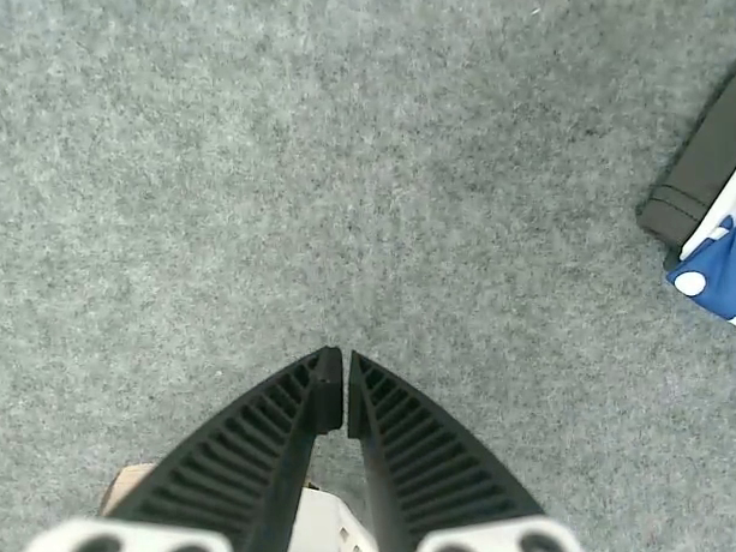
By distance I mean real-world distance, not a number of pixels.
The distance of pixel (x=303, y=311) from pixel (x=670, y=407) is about 7.1 inches.
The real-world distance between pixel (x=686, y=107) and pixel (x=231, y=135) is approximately 7.7 inches.
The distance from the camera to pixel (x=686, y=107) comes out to 9.2 inches.
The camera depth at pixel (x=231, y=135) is 9.0 inches.
